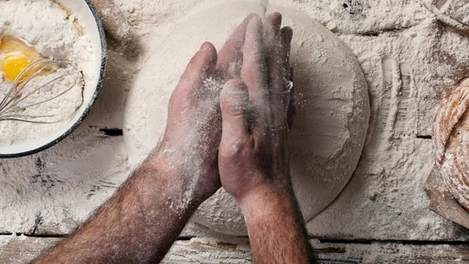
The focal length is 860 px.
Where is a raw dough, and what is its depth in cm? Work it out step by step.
Location: (316, 106)
Edge pixels: (137, 79), (366, 130)
Size in pixels = √((366 − 137)² + (130 − 79)²) = 235 px
True size ≈ 23.7 cm
Distance from the camera = focal length × true size ÷ size in pixels = 860 × 23.7 ÷ 235 = 86.7 cm
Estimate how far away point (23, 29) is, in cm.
87.1
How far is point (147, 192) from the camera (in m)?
0.809
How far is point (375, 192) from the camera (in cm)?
91.8
